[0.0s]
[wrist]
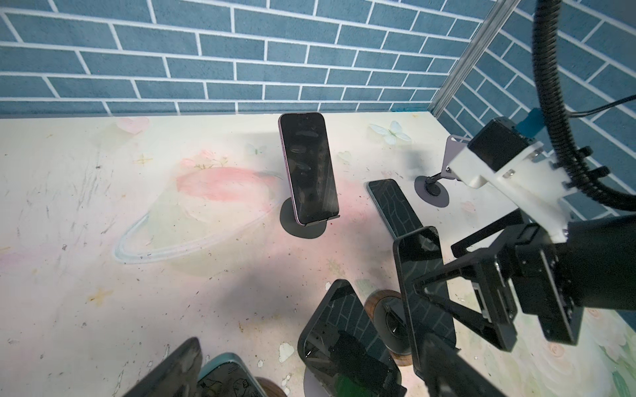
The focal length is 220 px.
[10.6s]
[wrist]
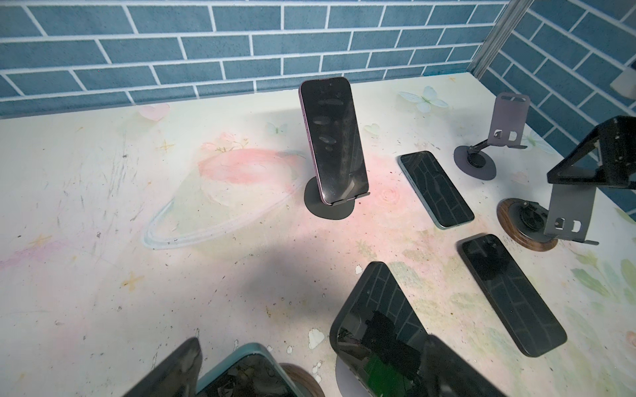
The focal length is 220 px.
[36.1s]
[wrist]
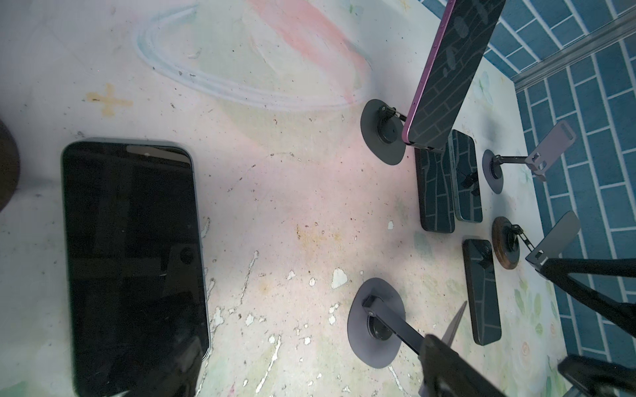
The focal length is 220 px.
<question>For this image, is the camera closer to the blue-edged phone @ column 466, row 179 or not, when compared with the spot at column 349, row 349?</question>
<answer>No</answer>
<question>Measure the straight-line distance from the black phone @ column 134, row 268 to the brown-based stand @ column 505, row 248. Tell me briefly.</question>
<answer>About 54.2 centimetres.</answer>
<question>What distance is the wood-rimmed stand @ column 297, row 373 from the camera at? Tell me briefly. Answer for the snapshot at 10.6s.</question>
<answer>It's about 24.1 centimetres away.</answer>
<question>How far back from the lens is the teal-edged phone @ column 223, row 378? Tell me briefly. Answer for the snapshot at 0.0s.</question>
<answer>I'd say 13.9 centimetres.</answer>
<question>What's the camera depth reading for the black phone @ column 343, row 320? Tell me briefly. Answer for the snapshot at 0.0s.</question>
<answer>The camera is 19.4 centimetres from the black phone @ column 343, row 320.</answer>
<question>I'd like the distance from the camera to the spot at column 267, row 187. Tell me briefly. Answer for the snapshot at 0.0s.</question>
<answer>Somewhere near 41.1 centimetres.</answer>
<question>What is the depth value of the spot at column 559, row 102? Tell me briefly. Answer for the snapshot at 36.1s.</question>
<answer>About 58.3 centimetres.</answer>
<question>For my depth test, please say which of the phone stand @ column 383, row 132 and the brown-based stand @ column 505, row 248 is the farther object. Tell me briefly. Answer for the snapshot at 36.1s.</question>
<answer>The brown-based stand is farther.</answer>
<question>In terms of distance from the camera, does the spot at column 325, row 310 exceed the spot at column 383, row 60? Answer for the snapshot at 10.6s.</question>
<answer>No</answer>
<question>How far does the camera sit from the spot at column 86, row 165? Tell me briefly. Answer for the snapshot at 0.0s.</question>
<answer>The spot at column 86, row 165 sits about 36.0 centimetres away.</answer>
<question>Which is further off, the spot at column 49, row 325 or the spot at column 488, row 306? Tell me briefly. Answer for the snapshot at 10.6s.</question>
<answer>I think the spot at column 488, row 306.</answer>
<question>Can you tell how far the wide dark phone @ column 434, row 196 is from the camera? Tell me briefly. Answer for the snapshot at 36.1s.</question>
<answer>32.7 centimetres.</answer>
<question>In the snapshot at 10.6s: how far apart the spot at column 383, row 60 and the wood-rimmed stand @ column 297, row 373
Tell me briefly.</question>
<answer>~63.7 centimetres</answer>
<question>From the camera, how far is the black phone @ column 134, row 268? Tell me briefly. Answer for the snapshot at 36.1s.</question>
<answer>It's about 14.6 centimetres away.</answer>
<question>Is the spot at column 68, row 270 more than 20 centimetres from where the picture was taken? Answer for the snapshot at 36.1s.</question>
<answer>No</answer>
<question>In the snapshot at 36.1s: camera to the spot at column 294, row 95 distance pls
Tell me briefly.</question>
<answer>It's about 23.9 centimetres away.</answer>
